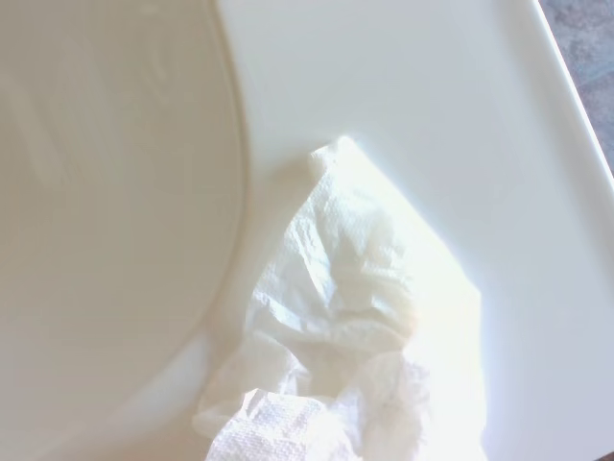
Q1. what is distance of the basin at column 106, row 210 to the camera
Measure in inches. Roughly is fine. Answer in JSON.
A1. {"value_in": 9}

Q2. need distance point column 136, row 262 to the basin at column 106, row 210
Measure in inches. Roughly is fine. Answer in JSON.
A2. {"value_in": 1}

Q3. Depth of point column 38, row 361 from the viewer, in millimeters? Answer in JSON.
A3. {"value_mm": 240}

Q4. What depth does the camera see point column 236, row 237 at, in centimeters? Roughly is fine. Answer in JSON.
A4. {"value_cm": 24}

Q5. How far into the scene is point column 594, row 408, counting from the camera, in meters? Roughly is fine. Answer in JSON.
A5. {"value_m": 0.26}

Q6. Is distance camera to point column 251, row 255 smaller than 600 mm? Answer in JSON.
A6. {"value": true}

